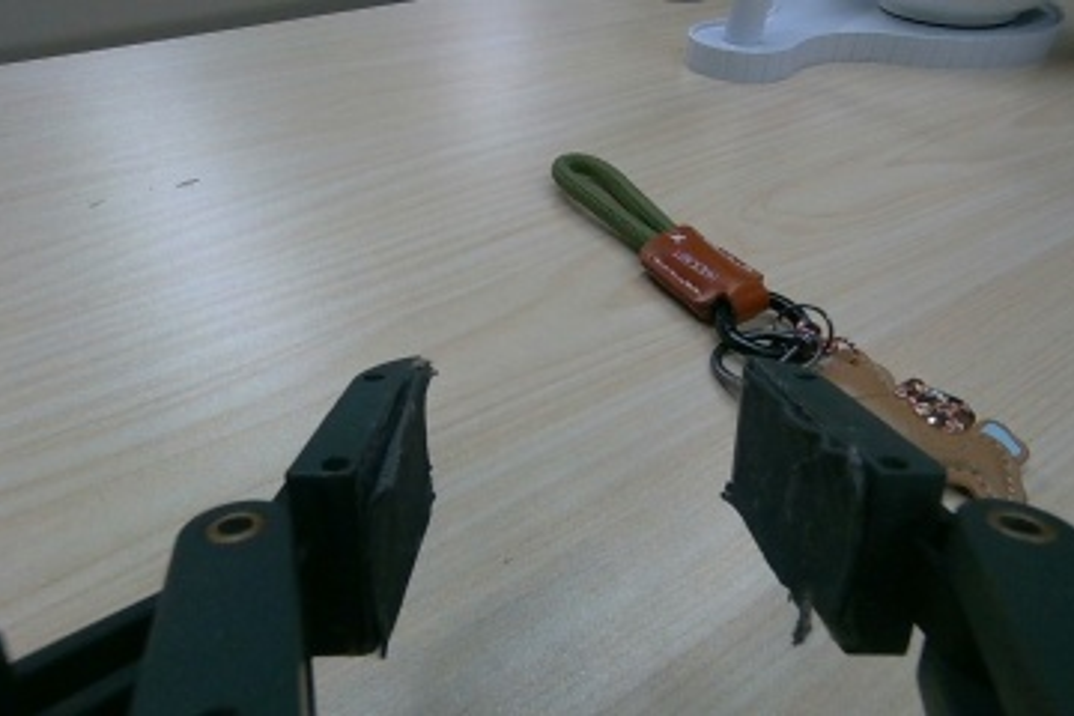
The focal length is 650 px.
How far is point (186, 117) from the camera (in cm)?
29.6
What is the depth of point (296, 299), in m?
0.198
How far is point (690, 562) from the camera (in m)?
0.135
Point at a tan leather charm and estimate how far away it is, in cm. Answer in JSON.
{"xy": [977, 448], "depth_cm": 14.9}
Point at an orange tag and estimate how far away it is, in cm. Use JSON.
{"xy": [696, 269], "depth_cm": 19.2}
